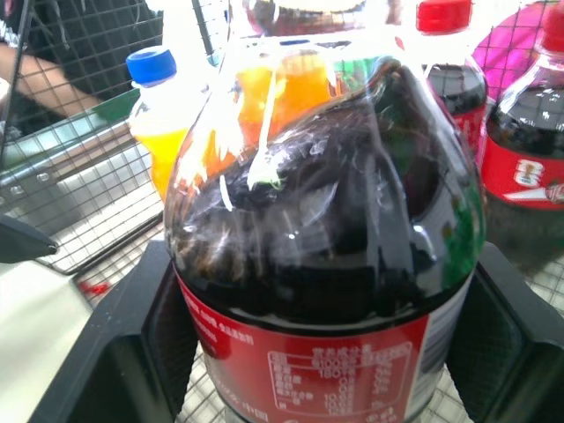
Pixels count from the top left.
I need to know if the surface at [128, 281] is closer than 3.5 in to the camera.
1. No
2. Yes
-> 2
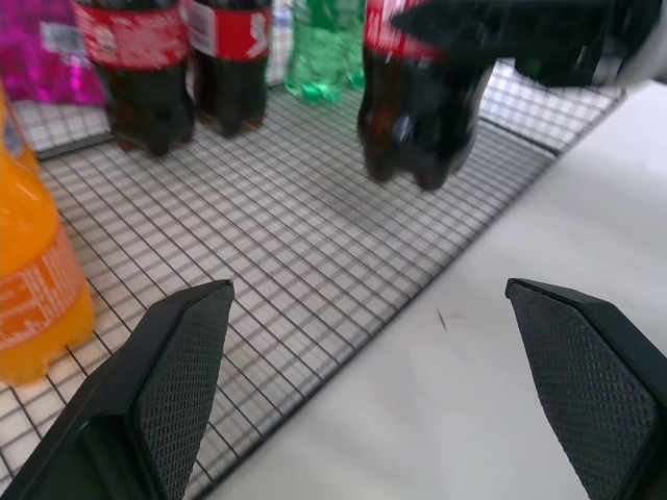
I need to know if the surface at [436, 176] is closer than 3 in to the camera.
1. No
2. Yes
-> 1
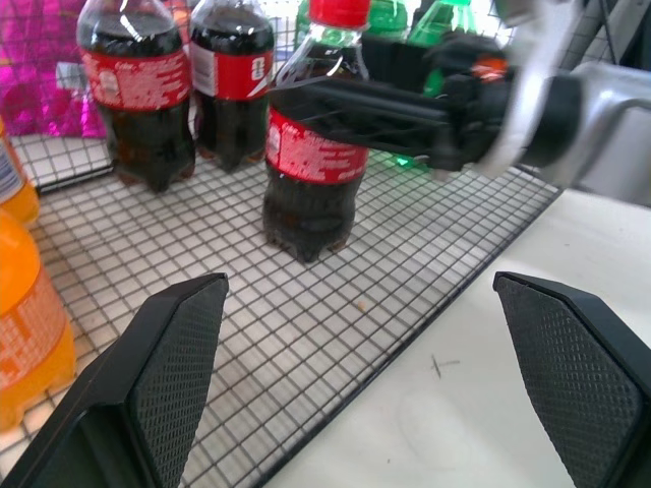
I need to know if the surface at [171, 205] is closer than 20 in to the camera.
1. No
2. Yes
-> 2
